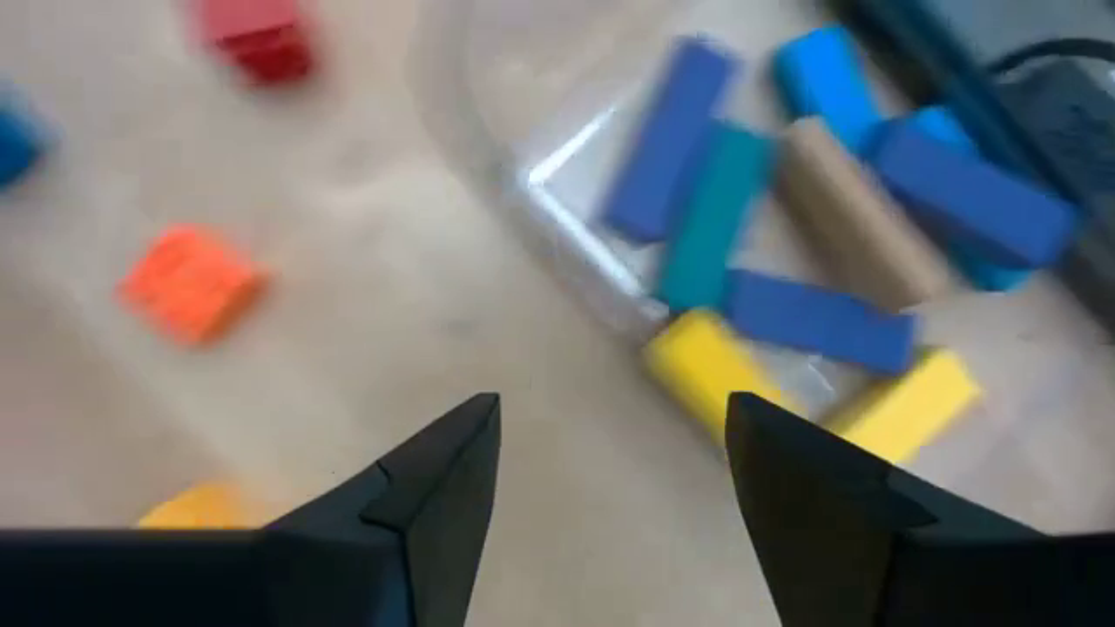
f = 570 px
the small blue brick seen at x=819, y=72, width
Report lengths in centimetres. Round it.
To grasp the small blue brick seen at x=819, y=72, the gripper must open about 3 cm.

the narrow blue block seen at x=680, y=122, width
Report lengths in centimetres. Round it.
To grasp the narrow blue block seen at x=680, y=122, the gripper must open about 2 cm.

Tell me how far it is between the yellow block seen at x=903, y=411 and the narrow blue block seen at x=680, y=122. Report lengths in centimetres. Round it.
The vector from the yellow block seen at x=903, y=411 to the narrow blue block seen at x=680, y=122 has a length of 14 cm.

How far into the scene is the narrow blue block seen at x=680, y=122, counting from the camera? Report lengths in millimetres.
The distance between the lens and the narrow blue block seen at x=680, y=122 is 208 mm.

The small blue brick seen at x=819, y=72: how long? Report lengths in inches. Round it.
The longest visible dimension of the small blue brick seen at x=819, y=72 is 2 in.

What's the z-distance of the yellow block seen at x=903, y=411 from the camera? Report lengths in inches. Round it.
The camera sees the yellow block seen at x=903, y=411 at a depth of 8 in.

